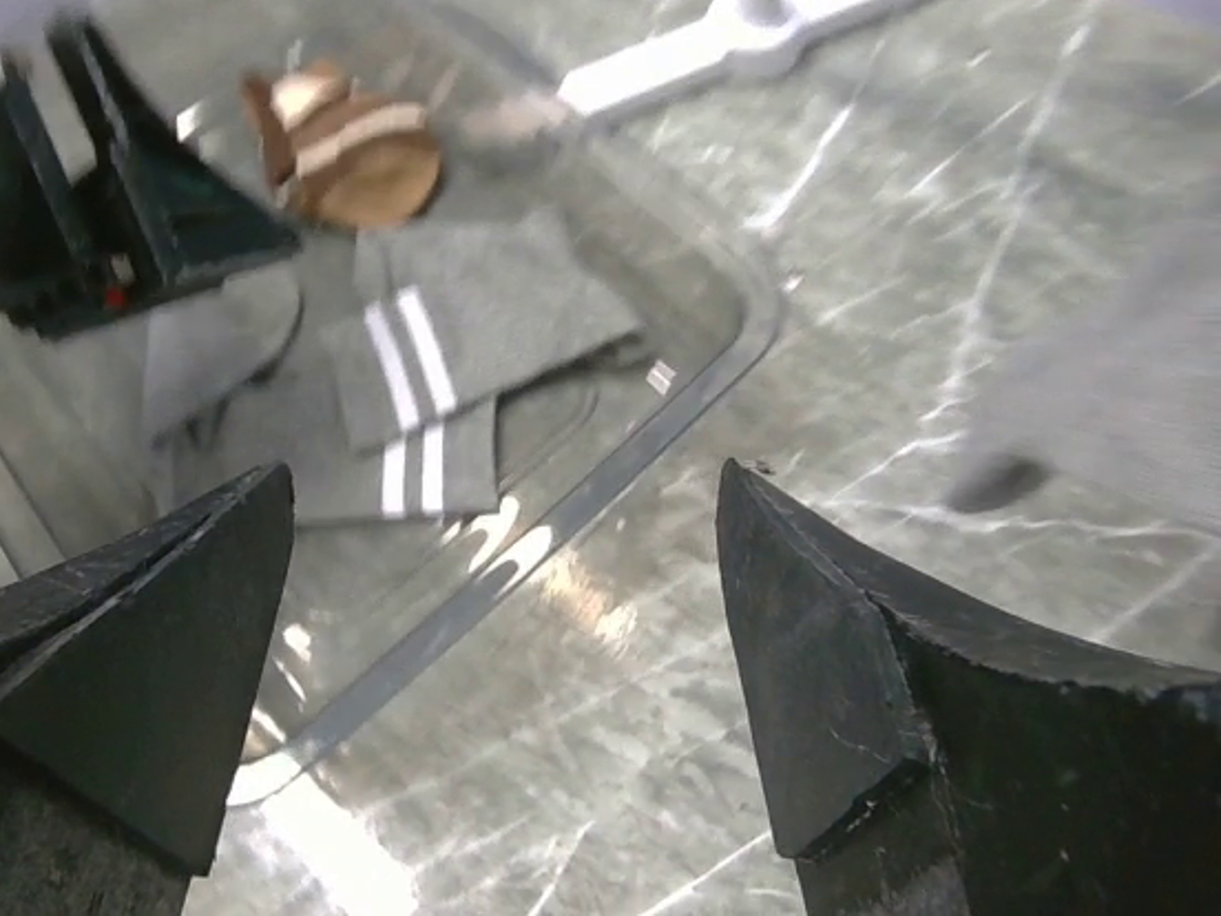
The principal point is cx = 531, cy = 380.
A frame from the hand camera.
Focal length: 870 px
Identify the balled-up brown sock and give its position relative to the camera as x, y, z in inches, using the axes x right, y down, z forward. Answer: (-4.1, -4.8, 19.3)
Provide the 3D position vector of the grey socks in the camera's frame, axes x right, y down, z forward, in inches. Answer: (-2.3, -0.1, 17.1)
